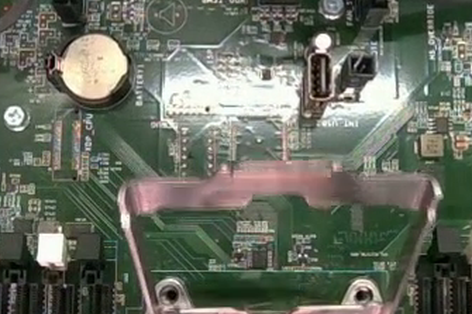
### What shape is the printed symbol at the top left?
A triangle inside a circle

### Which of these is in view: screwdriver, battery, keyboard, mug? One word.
Battery

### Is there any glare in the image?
Yes, there is bright glare on the board around the upper middle of the image.

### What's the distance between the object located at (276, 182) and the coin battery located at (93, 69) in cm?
Approx. 6.3cm.

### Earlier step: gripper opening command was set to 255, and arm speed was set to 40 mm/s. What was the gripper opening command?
The gripper opening command was set to 255.

